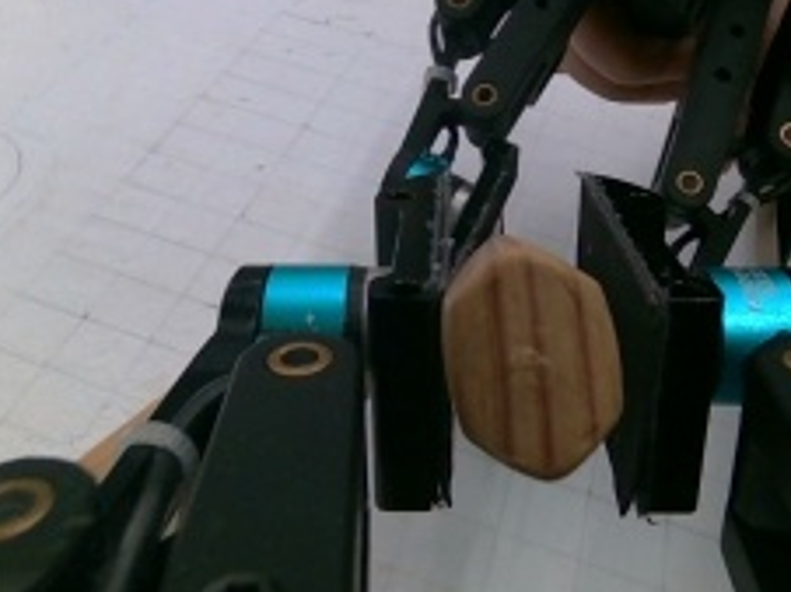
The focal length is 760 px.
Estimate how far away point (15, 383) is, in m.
0.223
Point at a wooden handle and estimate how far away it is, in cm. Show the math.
Position in the image: (533, 359)
Endpoints: (532, 246), (532, 474)
Span in the image = 474 - 246 = 228 px
Actual span ≈ 2.2 cm
Depth = focal length · actual span / span in the image = 760 · 2.2 / 228 = 7.3 cm
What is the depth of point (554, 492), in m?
0.222
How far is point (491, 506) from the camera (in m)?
0.216
